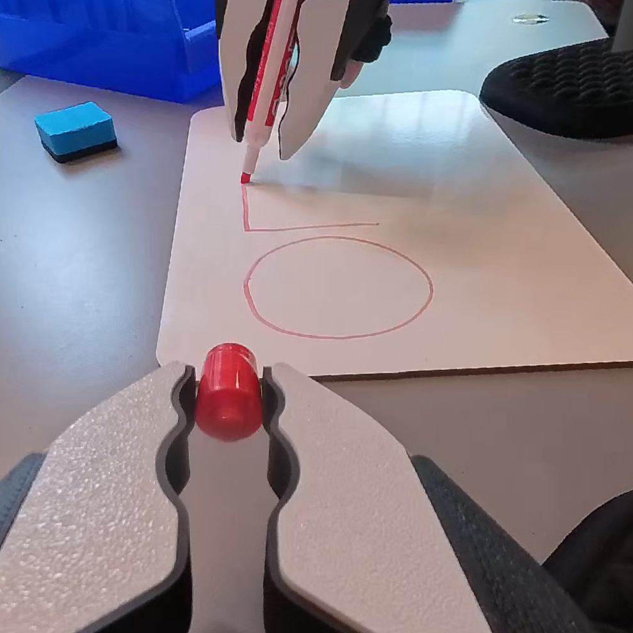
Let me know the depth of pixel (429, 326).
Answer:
The depth is 25.5 cm.
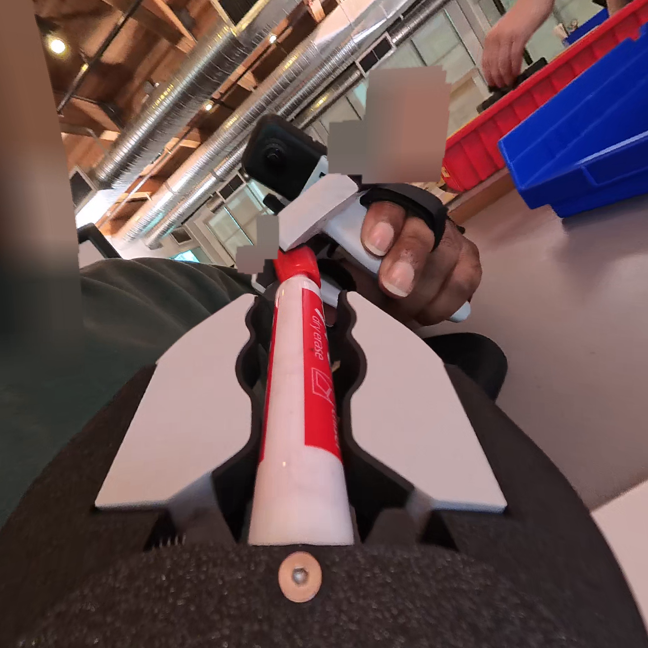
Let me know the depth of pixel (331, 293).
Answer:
The depth is 19.3 cm.
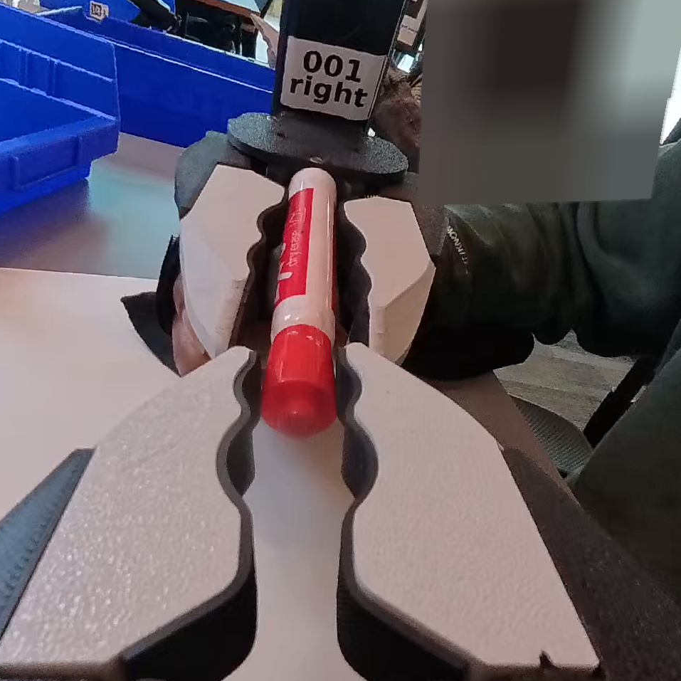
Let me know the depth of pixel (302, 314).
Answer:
The depth is 14.5 cm.
